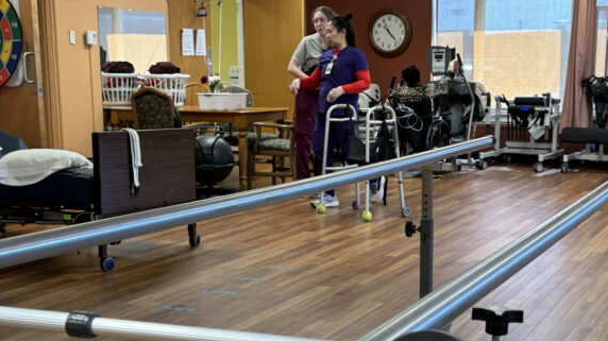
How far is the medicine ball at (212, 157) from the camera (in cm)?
587.9
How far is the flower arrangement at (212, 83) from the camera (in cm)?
787.1
